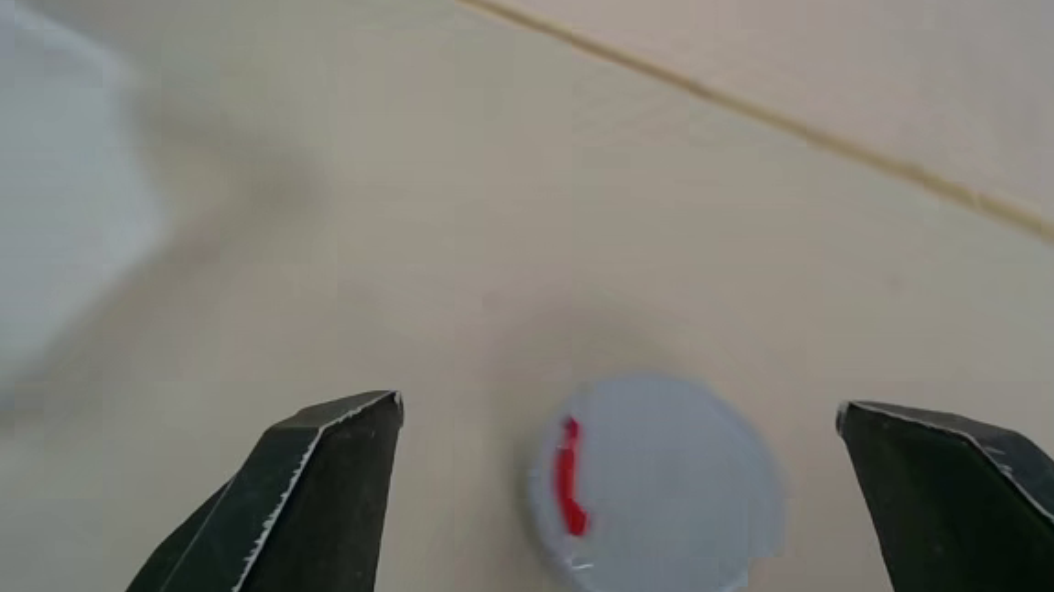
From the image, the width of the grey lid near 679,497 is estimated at 2.0 inches.
